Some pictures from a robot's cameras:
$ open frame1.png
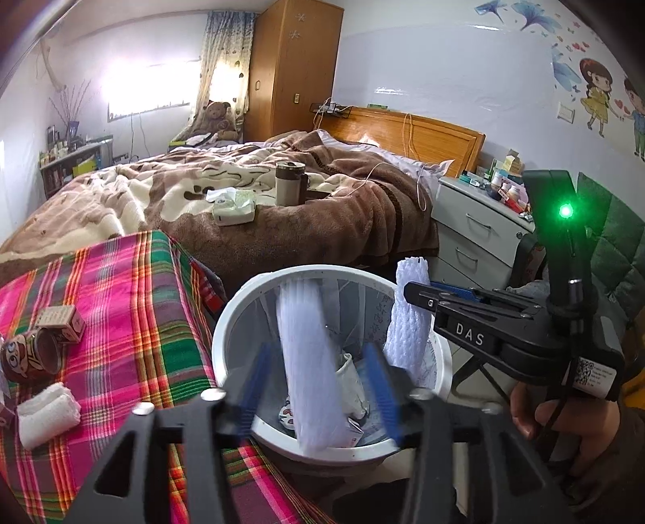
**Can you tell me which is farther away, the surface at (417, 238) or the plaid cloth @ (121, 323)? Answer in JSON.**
{"result": "surface at (417, 238)"}

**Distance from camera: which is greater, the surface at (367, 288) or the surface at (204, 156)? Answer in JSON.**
{"result": "surface at (204, 156)"}

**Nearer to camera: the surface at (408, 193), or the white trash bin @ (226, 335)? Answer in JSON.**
{"result": "white trash bin @ (226, 335)"}

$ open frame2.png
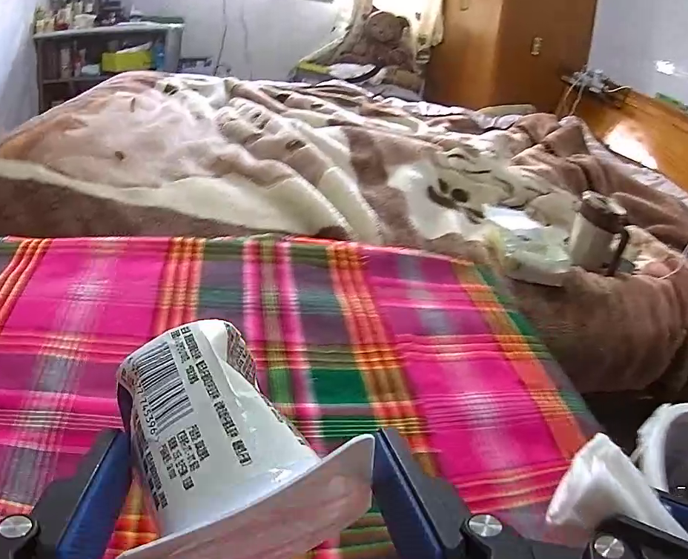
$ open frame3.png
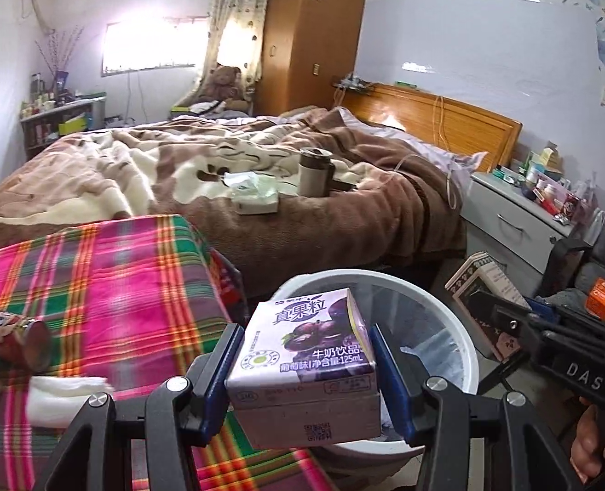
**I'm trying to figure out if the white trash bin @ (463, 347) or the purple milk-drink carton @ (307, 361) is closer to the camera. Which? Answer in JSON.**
{"result": "purple milk-drink carton"}

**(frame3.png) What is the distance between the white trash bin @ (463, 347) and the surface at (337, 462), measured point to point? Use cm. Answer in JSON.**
{"result_cm": 18.8}

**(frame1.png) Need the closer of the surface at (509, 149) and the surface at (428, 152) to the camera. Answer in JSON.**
{"result": "surface at (509, 149)"}

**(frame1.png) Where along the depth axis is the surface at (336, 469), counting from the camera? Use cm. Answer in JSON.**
{"result_cm": 18.7}

